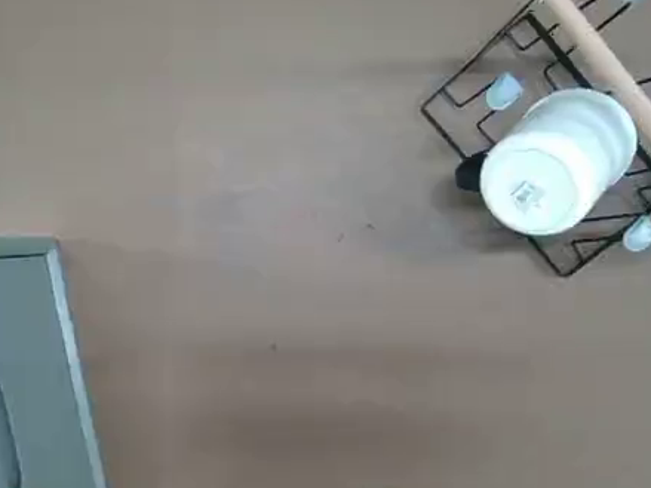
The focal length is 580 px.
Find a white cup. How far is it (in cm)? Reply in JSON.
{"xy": [571, 149], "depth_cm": 41.8}
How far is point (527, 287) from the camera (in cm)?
59.0
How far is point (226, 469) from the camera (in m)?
0.650
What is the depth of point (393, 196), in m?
0.591
